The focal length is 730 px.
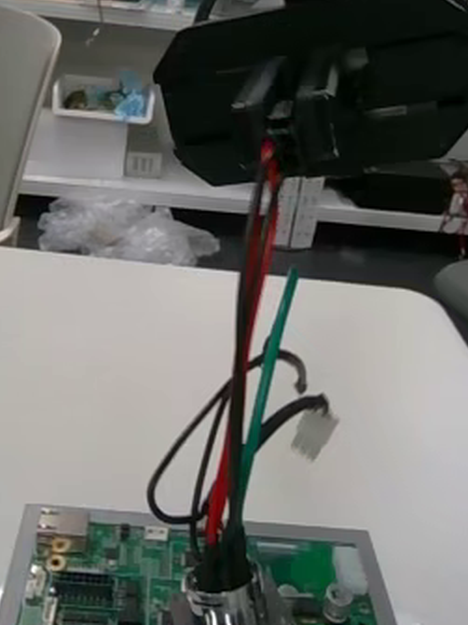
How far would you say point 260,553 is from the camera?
1.329 feet

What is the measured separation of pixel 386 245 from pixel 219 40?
2766mm

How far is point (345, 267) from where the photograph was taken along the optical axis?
9.022 ft

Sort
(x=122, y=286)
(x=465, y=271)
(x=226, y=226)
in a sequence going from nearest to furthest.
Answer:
(x=122, y=286) < (x=465, y=271) < (x=226, y=226)

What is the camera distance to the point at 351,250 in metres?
2.89

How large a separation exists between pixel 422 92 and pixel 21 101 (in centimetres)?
95.0

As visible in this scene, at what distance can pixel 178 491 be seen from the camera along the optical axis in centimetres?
66.1

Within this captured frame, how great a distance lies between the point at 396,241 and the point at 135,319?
2.27 meters

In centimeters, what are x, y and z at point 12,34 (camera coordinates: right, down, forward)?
(-37.6, -47.0, 117.0)

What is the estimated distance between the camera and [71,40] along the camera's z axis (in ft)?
8.20

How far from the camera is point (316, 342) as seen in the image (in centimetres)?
88.7

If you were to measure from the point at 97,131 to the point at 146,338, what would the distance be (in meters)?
1.92

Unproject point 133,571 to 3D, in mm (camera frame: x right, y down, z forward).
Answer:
(-51, 127, 383)

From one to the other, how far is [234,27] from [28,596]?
0.910 ft

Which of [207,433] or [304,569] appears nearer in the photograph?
[304,569]

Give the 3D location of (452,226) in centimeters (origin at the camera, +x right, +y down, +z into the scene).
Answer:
(83.0, -33.4, 281.4)

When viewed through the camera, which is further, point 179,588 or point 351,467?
point 351,467

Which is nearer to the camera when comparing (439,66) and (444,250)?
(439,66)

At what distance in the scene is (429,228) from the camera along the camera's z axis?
2825 millimetres

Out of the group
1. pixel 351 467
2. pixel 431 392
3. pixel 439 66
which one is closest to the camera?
pixel 439 66

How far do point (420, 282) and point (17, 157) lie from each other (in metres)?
1.92

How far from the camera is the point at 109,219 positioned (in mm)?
2630

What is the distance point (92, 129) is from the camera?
2.58 metres
